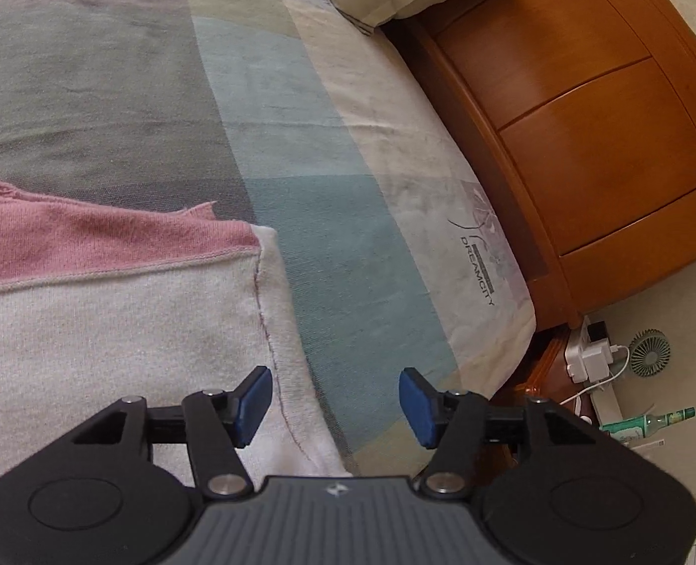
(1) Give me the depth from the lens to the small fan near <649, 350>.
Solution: 0.610 m
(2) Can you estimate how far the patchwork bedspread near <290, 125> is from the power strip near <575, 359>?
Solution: 0.624 m
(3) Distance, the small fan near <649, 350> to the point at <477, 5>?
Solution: 0.821 m
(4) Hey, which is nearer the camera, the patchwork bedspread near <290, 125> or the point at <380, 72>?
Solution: the patchwork bedspread near <290, 125>
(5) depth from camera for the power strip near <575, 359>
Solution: 0.599 m
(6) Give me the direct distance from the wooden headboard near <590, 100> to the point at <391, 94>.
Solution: 0.379 m
